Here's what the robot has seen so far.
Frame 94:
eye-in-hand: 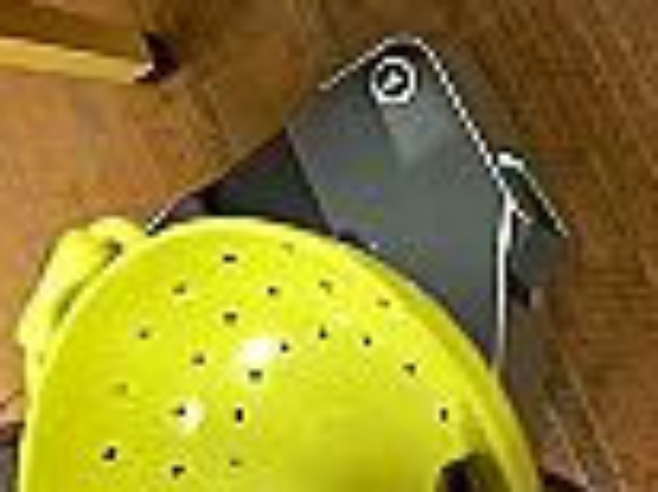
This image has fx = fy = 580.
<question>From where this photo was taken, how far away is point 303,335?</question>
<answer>Around 16.6 cm</answer>
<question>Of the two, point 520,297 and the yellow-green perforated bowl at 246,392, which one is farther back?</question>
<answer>Point 520,297</answer>
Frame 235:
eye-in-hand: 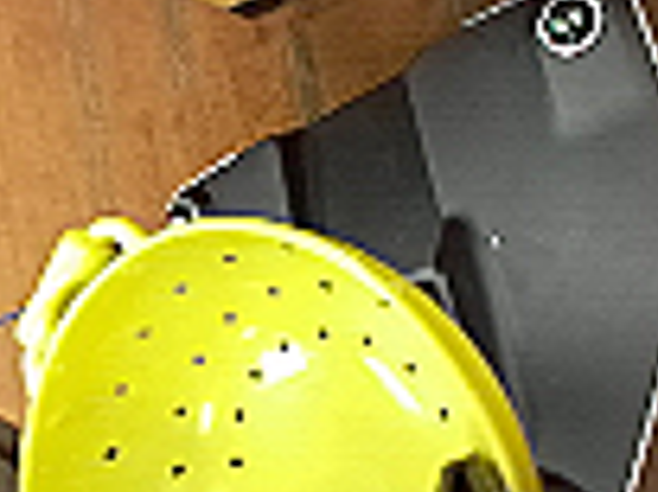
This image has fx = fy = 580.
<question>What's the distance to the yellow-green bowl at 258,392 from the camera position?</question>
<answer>Around 18.0 cm</answer>
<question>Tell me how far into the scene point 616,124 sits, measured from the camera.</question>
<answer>Around 44.6 cm</answer>
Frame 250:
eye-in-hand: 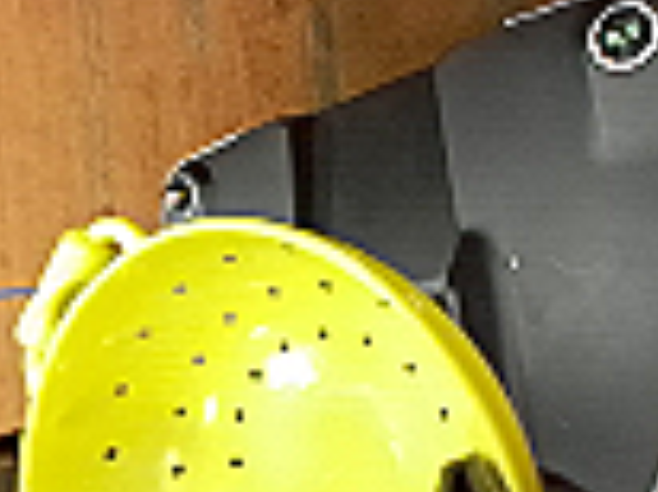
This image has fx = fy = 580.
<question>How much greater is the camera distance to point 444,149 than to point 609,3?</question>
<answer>Around 12.1 cm</answer>
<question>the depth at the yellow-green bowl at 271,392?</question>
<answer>Around 16.3 cm</answer>
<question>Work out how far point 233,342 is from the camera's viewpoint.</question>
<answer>Around 16.2 cm</answer>
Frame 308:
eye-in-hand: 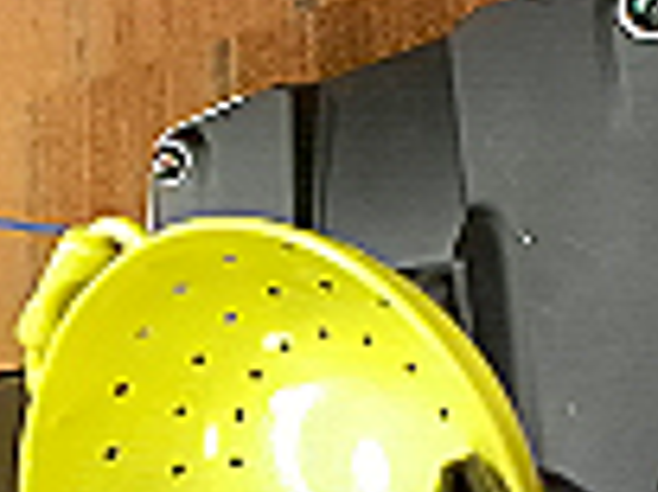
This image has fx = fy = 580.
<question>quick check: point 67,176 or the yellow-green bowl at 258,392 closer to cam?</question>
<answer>The yellow-green bowl at 258,392</answer>
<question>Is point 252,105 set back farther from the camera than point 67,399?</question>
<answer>Yes</answer>
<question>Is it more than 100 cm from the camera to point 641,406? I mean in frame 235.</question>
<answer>No</answer>
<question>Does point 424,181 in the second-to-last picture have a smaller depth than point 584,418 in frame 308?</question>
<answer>No</answer>
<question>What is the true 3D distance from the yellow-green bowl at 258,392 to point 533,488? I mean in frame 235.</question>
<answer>Around 8.6 cm</answer>
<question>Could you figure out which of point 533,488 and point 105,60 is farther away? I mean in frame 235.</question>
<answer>Point 105,60</answer>
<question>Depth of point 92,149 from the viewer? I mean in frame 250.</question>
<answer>Around 134.2 cm</answer>
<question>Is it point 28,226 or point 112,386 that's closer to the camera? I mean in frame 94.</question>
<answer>Point 112,386</answer>
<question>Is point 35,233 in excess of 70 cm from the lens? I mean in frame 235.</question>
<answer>Yes</answer>
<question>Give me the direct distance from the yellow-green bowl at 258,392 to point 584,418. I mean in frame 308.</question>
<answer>Around 31.9 cm</answer>
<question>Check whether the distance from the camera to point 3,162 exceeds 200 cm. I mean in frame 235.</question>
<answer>No</answer>
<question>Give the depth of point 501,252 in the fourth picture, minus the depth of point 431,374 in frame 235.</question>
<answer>27.2 cm</answer>
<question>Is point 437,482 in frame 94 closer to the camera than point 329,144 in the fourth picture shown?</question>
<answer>Yes</answer>
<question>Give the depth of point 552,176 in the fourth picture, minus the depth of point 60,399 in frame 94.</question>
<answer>27.1 cm</answer>
